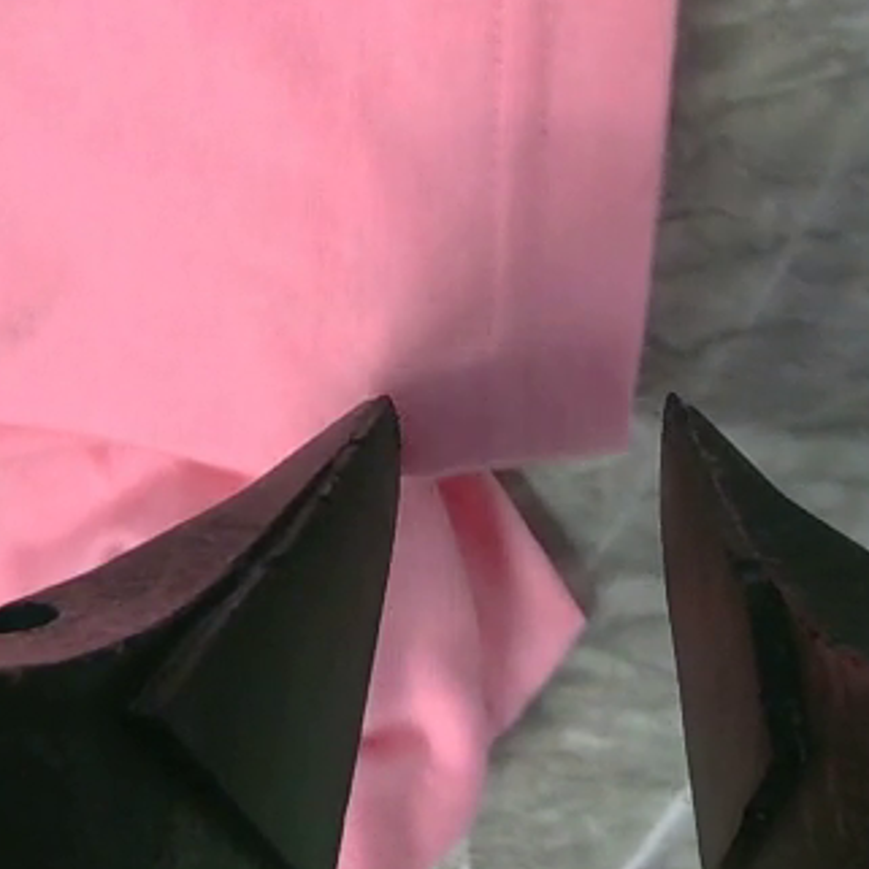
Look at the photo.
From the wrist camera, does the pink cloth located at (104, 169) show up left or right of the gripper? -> Left
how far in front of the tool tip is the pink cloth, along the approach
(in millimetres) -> 28 mm
